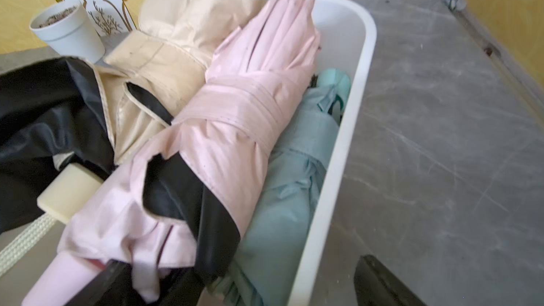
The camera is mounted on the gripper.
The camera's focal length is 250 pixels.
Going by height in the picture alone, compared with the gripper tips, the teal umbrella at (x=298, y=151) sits higher.
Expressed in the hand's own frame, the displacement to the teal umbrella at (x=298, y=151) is 3.2 centimeters right, 1.3 centimeters up and 6.0 centimeters forward.
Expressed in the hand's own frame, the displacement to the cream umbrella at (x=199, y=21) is 2.6 centimeters left, 7.5 centimeters up and 9.8 centimeters forward.
